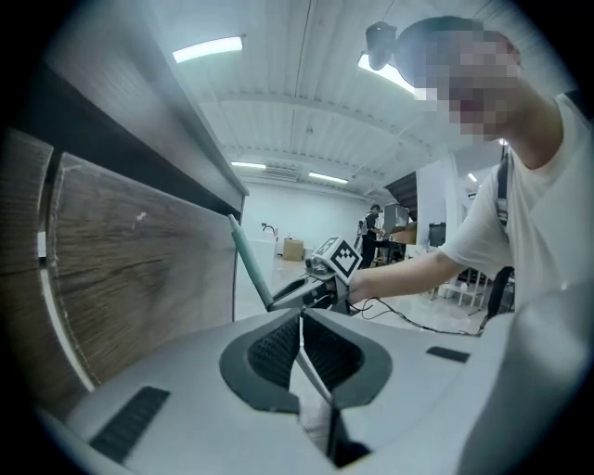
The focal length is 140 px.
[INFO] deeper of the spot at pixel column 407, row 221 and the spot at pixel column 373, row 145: The spot at pixel column 407, row 221.
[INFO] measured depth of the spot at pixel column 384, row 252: 3.31 metres.
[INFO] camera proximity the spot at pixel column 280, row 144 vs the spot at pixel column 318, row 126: The spot at pixel column 318, row 126.
